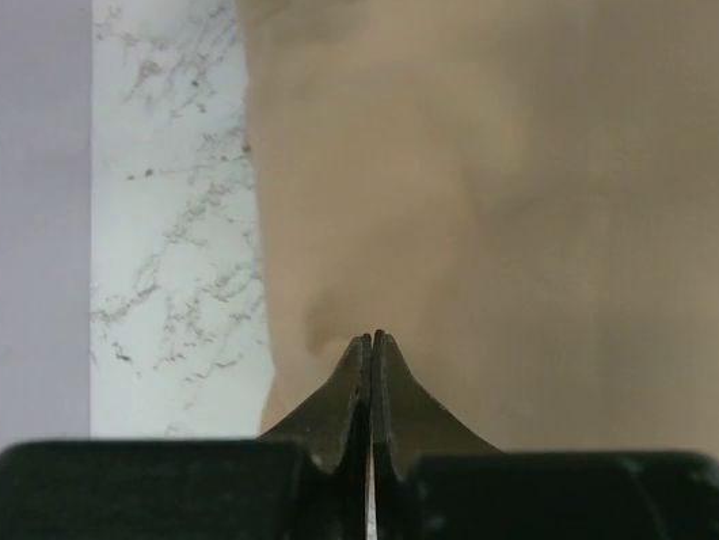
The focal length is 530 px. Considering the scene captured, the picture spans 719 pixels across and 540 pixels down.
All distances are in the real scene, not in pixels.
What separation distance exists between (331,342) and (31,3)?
1.217 feet

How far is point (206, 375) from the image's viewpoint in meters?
0.321

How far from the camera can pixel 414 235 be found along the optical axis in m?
0.182

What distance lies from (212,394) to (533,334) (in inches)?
8.56

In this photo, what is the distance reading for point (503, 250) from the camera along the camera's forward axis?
0.551 feet

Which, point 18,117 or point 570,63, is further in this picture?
point 18,117

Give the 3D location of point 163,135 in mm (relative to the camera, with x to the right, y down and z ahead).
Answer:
(-128, -88, 353)

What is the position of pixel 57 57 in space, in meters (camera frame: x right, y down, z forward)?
(-0.225, -0.158, 0.404)

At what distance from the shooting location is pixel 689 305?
141 millimetres

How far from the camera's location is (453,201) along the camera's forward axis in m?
0.176

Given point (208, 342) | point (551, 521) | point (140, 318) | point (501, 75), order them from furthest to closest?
point (140, 318) > point (208, 342) > point (501, 75) > point (551, 521)

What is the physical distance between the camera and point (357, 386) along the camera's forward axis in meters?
0.104

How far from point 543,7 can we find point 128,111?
1.026 ft

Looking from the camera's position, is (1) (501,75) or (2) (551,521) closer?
(2) (551,521)

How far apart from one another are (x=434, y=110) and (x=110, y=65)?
0.320 meters

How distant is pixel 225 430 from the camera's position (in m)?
0.309

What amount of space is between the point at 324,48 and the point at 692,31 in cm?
12.4

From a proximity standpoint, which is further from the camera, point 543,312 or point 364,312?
point 364,312

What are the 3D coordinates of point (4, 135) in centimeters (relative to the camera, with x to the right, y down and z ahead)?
(-24.7, -9.4, 37.8)

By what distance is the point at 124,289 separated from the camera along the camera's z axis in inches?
15.28

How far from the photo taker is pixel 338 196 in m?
0.196

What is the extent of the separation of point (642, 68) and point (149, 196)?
30.9 cm

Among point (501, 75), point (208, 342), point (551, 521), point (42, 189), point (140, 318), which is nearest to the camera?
point (551, 521)
